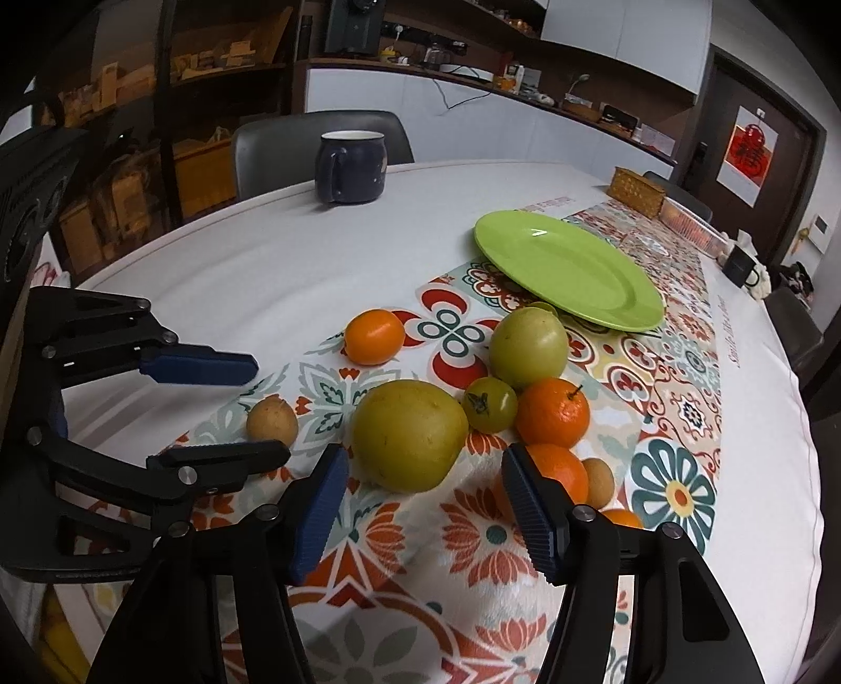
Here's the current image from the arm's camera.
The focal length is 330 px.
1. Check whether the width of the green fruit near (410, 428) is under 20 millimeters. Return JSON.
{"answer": false}
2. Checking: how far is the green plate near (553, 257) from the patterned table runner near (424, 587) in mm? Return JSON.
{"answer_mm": 323}
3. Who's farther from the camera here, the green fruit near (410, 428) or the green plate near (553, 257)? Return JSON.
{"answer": "green plate"}
